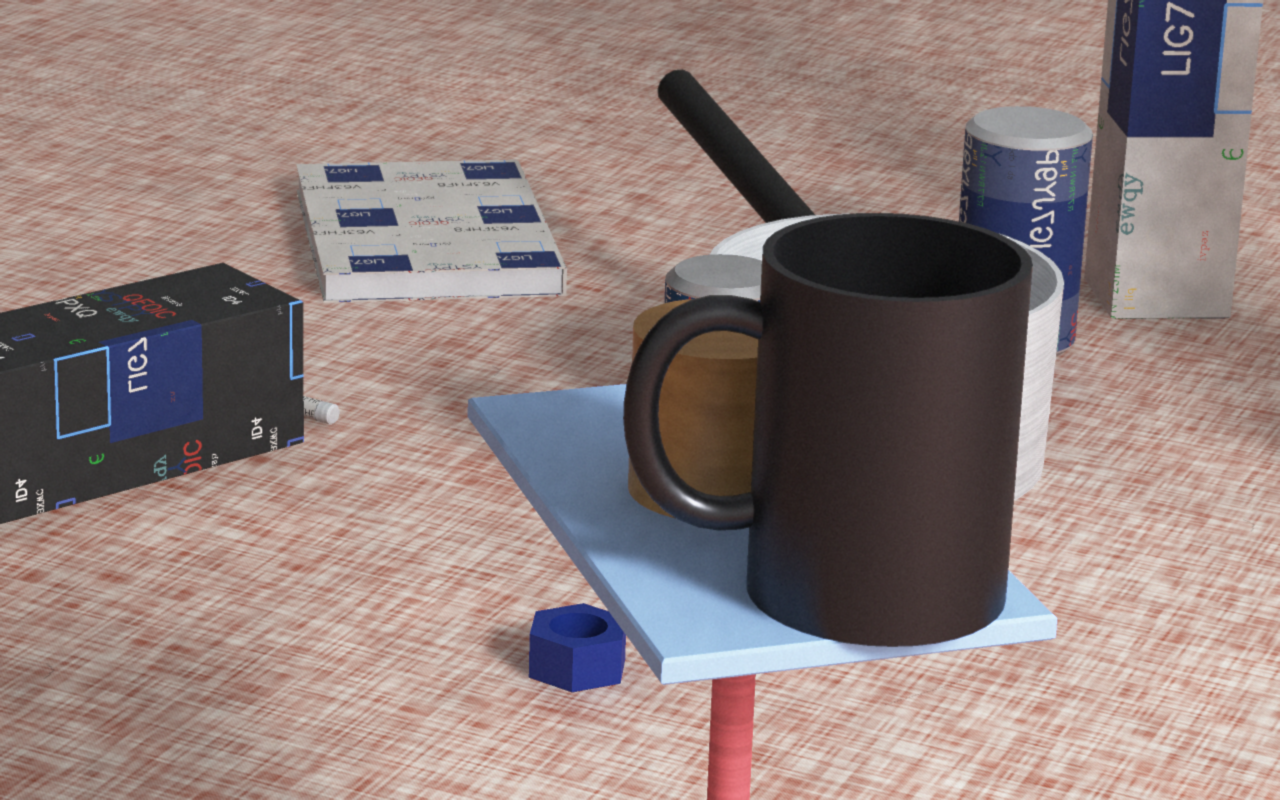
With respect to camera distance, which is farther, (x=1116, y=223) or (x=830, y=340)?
(x=1116, y=223)

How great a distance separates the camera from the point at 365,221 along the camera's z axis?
6.212ft

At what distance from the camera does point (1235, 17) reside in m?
1.775

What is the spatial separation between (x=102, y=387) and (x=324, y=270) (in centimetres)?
28.9

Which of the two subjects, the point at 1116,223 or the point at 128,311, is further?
the point at 1116,223

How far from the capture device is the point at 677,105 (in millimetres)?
1788

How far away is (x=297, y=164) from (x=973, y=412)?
1.130 metres

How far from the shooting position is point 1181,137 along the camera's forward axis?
5.896 ft

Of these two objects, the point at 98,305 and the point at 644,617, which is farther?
the point at 98,305

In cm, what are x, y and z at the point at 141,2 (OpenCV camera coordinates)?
(-35.2, -28.0, 237.7)

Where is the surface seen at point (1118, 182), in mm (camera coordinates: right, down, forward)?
(258, -117, 1813)

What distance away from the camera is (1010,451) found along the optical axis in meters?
0.924

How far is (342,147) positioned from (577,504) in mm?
1097

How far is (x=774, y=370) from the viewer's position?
915 millimetres

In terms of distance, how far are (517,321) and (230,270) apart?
209 millimetres

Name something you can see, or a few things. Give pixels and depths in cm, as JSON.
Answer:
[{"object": "mug", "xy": [865, 425], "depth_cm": 90.1}]

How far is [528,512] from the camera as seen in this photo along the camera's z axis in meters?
1.563

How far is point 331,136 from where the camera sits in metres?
2.097
